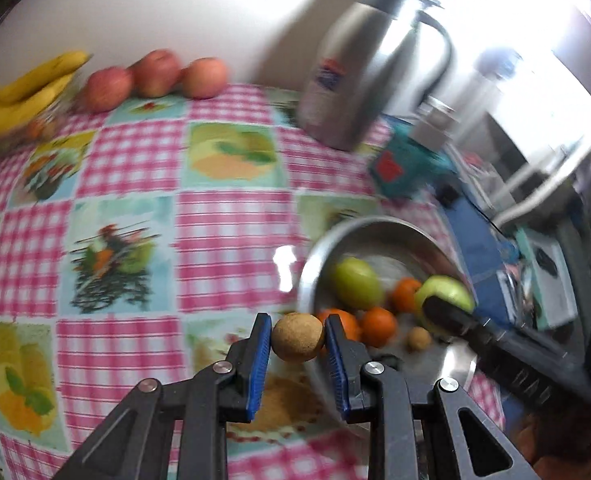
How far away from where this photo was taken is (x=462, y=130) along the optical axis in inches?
21.13

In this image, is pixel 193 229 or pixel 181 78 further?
pixel 181 78

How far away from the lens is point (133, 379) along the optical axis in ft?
0.46

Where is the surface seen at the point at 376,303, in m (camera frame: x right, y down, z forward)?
(0.075, 0.058, 0.216)

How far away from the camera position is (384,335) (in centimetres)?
19.8

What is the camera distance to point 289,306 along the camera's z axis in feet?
0.71

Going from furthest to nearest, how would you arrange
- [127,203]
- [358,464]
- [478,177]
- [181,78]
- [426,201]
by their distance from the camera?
[478,177], [426,201], [181,78], [127,203], [358,464]

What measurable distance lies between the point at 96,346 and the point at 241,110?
1.135 ft

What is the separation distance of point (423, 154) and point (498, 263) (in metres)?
0.33

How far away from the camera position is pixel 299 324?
0.11m

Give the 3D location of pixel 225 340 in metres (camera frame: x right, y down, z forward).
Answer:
(-0.056, 0.080, 0.183)

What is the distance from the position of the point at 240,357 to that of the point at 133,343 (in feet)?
0.45

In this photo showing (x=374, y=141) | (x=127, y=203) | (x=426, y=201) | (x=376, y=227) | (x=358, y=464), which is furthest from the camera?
(x=374, y=141)

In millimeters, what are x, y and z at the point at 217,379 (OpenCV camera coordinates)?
(-24, 43, 65)

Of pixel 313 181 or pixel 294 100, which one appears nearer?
pixel 313 181

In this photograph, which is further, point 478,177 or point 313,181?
point 478,177

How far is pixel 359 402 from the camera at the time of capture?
60mm

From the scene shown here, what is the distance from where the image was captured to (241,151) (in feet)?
0.93

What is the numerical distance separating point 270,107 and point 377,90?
0.17 metres

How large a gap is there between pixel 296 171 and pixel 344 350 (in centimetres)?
24.7

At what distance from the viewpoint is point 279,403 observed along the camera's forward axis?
0.17 metres

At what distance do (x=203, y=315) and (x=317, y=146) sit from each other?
10.53 inches

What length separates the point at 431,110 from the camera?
0.23m
